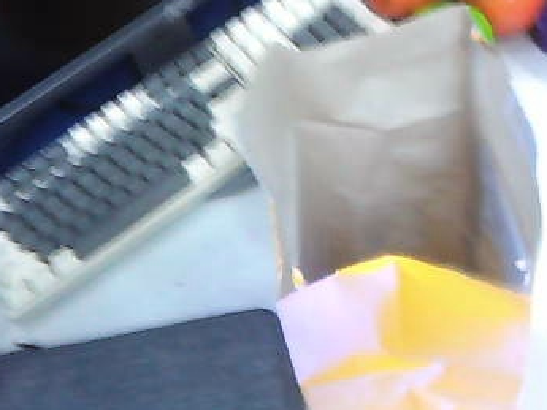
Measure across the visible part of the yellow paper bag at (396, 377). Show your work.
Physical size ≈ 9.3 cm
Opposite edges: (298, 377), (520, 377)
Size in the image = 520 − 298 = 222 px
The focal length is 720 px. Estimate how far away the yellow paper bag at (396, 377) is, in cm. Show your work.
Distance = focal length × physical size ÷ size in the image = 720 × 9.3 ÷ 222 = 30.2 cm
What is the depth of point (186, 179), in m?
0.646
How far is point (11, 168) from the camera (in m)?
0.696
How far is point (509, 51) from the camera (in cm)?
67.3
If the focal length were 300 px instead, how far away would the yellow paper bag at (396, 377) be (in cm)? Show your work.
Distance = focal length × physical size ÷ size in the image = 300 × 9.3 ÷ 222 = 12.6 cm
